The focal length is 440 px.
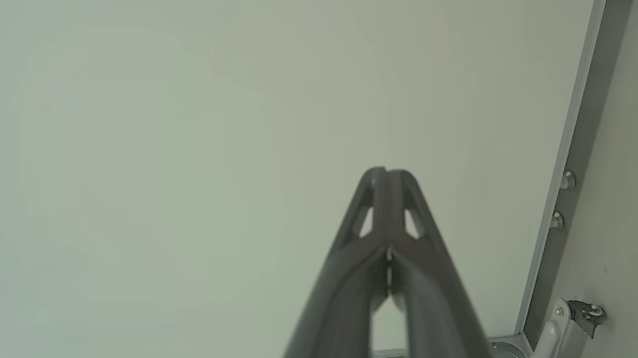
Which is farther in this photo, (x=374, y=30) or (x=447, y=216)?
(x=447, y=216)

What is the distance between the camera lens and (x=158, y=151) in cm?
74.9

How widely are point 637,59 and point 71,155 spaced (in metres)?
0.950

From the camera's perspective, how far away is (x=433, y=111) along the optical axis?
70.3 cm

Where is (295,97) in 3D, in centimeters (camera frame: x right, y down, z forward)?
(-3.5, -13.2, 70.6)

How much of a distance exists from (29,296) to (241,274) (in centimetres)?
39.2

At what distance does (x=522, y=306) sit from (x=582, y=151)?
0.364m

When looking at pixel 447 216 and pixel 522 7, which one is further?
pixel 447 216

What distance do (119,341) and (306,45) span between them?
728mm

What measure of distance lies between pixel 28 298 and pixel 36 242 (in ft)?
0.462

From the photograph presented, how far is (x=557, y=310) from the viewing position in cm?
87.2

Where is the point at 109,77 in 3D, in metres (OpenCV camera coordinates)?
(-0.313, -0.153, 0.693)

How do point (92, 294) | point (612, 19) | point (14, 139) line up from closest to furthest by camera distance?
point (612, 19) → point (14, 139) → point (92, 294)

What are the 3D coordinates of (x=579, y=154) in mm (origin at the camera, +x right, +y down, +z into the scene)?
(493, -48, 763)

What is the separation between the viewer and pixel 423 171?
75.2 cm

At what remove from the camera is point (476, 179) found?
75.9 centimetres

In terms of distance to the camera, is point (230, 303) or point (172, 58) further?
point (230, 303)

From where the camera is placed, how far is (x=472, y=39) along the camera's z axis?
0.643 metres

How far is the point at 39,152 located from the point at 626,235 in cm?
99.0

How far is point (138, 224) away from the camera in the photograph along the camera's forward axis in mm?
811

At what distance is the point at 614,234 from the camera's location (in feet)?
2.372

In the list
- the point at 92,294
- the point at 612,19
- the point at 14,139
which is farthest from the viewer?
the point at 92,294

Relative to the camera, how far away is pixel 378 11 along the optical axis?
63.6 centimetres
